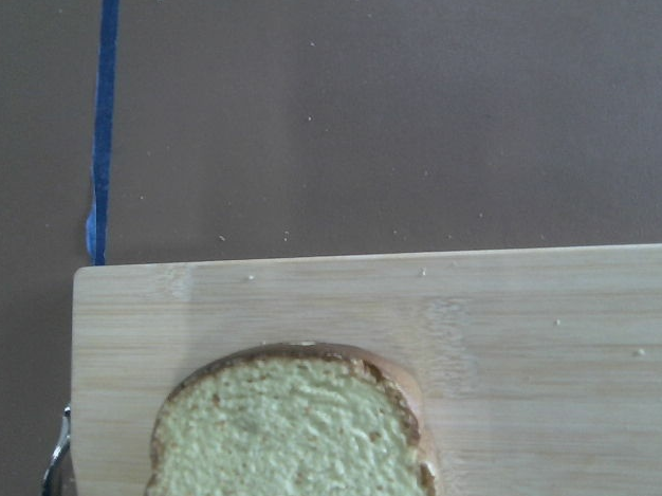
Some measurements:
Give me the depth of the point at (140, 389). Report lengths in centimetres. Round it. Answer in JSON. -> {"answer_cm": 21}
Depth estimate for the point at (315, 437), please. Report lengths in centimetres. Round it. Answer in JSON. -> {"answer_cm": 18}
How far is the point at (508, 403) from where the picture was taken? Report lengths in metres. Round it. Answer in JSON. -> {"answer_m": 0.18}
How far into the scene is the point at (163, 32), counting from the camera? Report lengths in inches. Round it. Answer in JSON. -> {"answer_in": 10}
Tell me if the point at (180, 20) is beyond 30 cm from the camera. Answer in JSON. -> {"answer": false}
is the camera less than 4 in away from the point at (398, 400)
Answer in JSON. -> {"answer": false}
